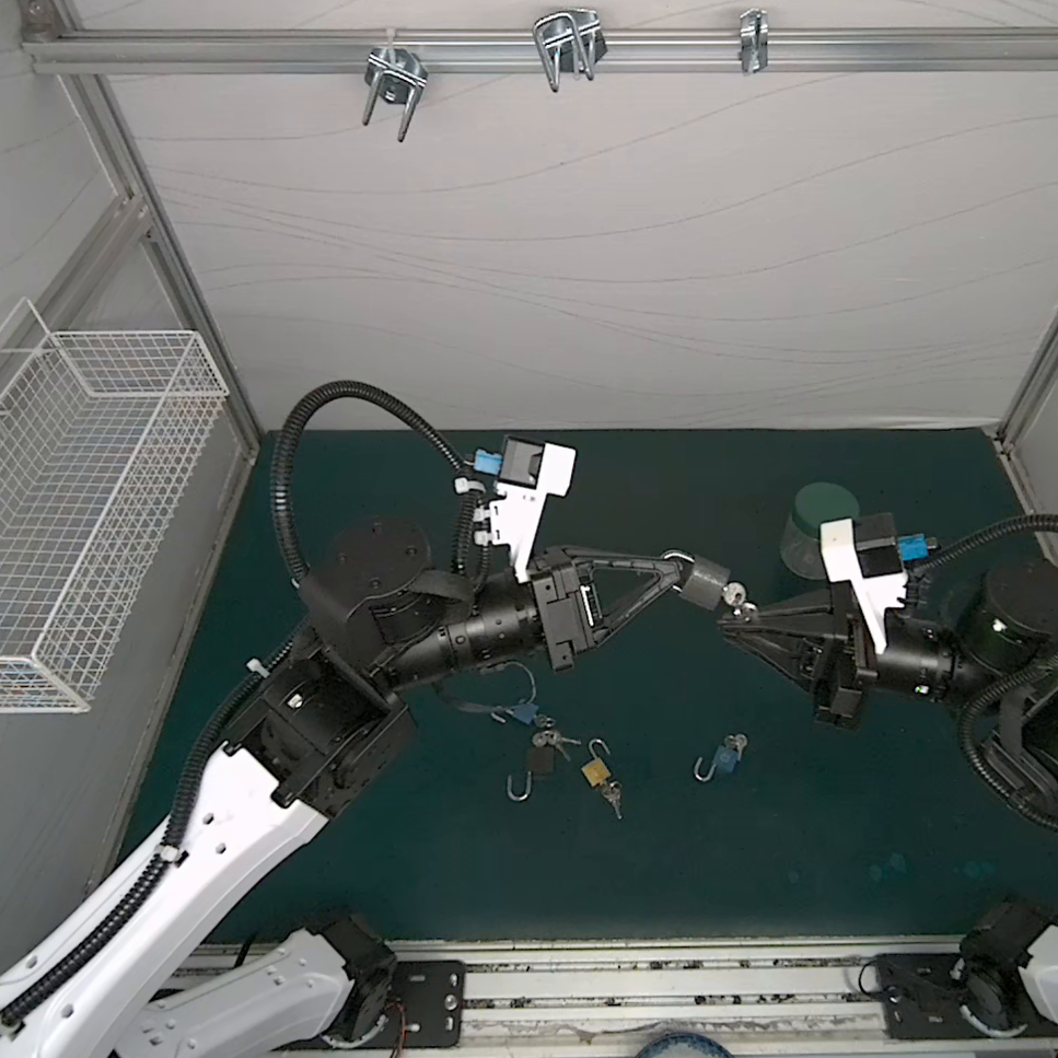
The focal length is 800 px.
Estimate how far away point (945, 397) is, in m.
1.24
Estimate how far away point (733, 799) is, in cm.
88.8
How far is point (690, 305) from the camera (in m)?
1.08
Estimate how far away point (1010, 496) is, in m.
1.18
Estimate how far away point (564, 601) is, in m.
0.49
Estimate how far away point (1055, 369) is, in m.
1.15
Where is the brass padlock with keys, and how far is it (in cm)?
(596, 774), 89.2 cm
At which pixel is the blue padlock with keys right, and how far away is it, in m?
(727, 756), 0.903 m
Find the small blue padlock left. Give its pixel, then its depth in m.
(525, 712), 0.940 m
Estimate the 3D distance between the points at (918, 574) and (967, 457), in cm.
80.8
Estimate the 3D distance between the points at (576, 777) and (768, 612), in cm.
41.8
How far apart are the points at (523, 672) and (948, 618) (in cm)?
29.1
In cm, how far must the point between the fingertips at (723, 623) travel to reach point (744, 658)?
2.9
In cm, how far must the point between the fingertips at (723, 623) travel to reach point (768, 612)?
3.5
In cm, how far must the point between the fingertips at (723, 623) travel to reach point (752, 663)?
3.6
